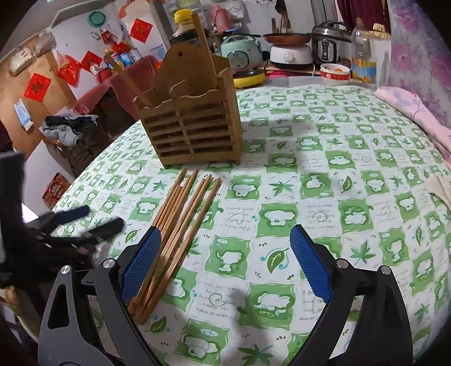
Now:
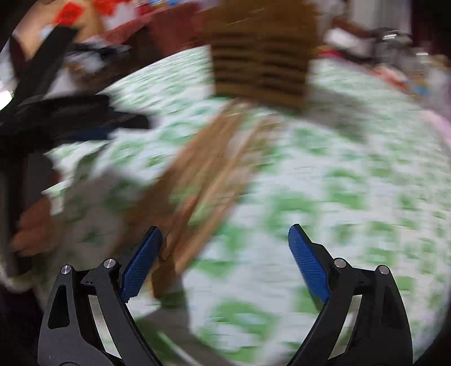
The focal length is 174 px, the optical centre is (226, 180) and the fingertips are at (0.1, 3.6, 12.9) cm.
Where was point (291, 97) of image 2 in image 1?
[224, 152]
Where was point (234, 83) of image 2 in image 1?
[177, 154]
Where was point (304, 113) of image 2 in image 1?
[239, 161]
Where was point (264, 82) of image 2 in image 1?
[199, 146]
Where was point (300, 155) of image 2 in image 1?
[234, 204]
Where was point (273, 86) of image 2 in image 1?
[207, 147]
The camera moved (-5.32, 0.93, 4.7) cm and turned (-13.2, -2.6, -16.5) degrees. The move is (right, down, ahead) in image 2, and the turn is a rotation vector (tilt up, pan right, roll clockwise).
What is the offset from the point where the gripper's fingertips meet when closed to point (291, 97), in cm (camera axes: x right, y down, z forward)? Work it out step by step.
Same point in image 1: (224, 152)
Lens distortion: too large to triangulate
Depth ≈ 18.7 cm
Right of the camera ≈ 8.1 cm
Down from the camera ≈ -10.3 cm
Offset = (right, down, depth) - fingertips = (8.1, -10.3, 18.7) - (0.1, 3.6, 12.9) = (8.0, -13.9, 5.8) cm
If I closed now, would that point be between the fingertips? no
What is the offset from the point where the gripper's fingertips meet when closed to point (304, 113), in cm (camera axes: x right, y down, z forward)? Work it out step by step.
Same point in image 1: (239, 161)
Lens distortion: too large to triangulate
Depth ≈ 19.5 cm
Right of the camera ≈ 10.1 cm
Down from the camera ≈ -8.6 cm
Offset = (right, down, depth) - fingertips = (10.1, -8.6, 19.5) - (0.1, 3.6, 12.9) = (10.0, -12.2, 6.6) cm
If I closed now, would that point be between the fingertips? no
